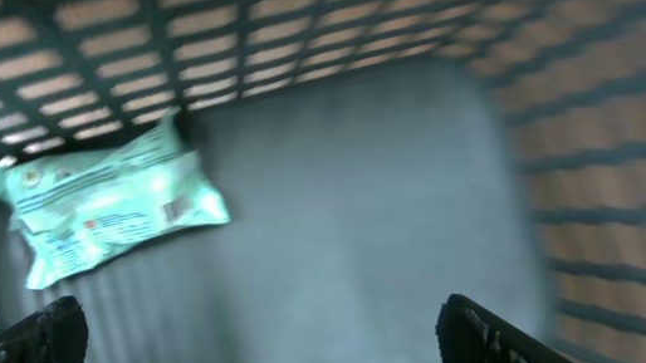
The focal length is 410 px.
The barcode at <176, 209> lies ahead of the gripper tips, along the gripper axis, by 14.2 centimetres.
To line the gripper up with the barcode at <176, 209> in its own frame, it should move 5.4 centimetres left and 5.6 centimetres down.
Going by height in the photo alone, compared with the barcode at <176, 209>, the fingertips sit lower.
